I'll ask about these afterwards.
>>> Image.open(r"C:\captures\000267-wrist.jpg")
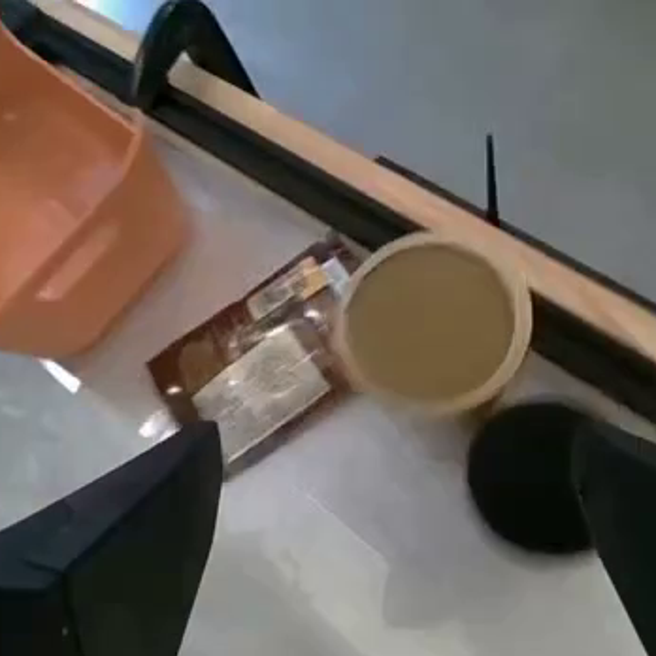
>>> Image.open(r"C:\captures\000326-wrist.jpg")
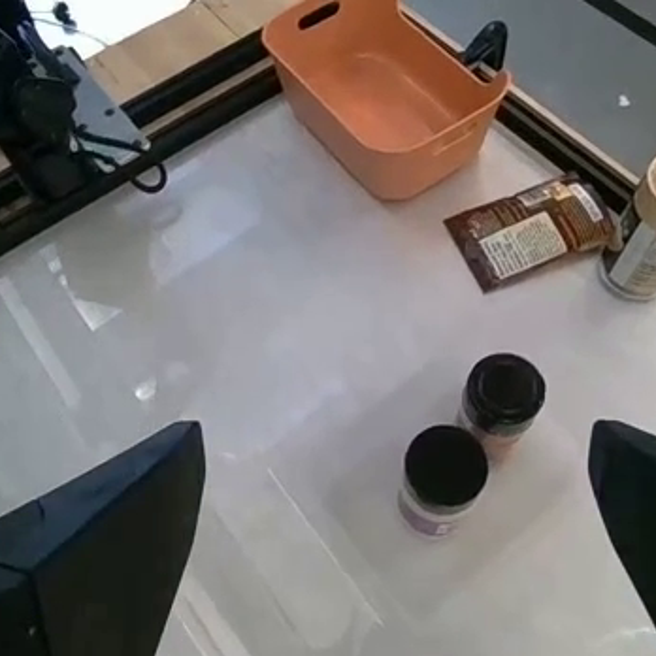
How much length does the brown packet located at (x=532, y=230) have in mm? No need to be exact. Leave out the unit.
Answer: 123
